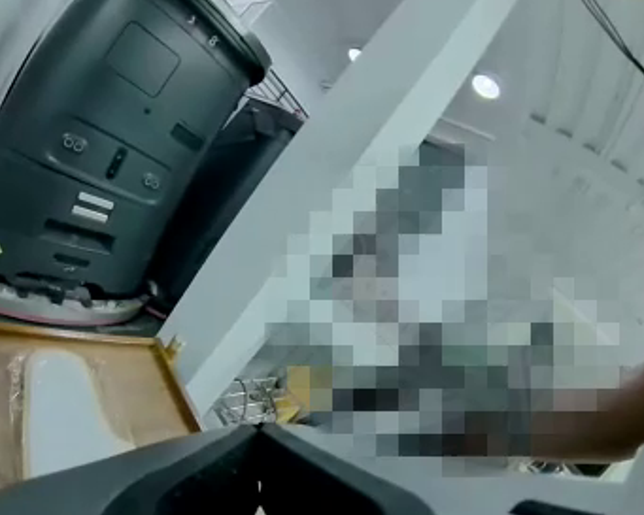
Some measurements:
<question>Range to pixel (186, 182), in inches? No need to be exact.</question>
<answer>Roughly 32 inches</answer>
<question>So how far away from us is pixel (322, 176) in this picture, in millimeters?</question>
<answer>Roughly 751 millimeters</answer>
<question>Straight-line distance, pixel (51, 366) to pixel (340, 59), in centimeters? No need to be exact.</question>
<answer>Roughly 702 centimeters</answer>
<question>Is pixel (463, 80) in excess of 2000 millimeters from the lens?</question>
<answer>No</answer>
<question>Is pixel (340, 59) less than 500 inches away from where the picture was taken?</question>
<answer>Yes</answer>
